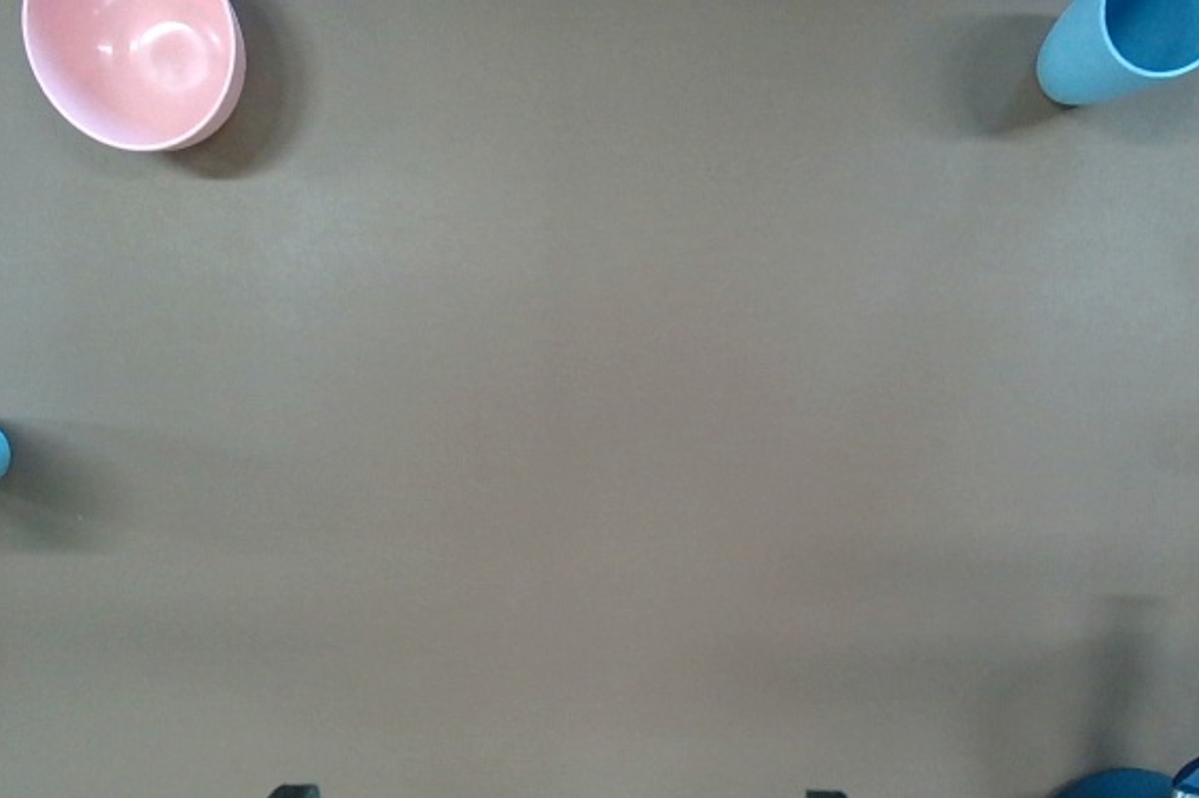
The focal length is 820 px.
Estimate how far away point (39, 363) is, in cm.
61.6
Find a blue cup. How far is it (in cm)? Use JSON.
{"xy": [1089, 73], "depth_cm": 49.9}
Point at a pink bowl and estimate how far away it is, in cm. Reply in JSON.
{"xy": [141, 75], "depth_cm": 55.6}
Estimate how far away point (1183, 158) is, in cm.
57.0
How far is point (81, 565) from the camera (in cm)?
64.9
